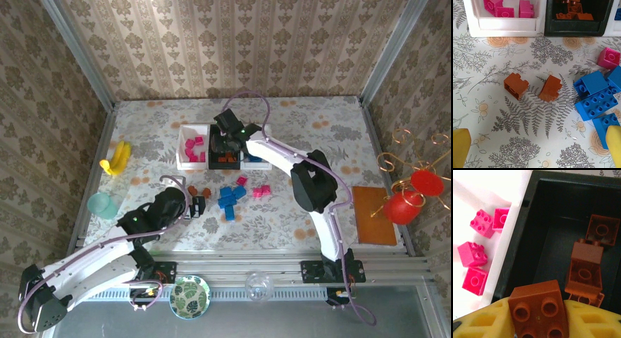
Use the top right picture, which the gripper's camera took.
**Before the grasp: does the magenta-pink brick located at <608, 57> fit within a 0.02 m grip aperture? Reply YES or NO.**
NO

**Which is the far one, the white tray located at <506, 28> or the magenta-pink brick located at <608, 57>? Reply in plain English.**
The magenta-pink brick is further away.

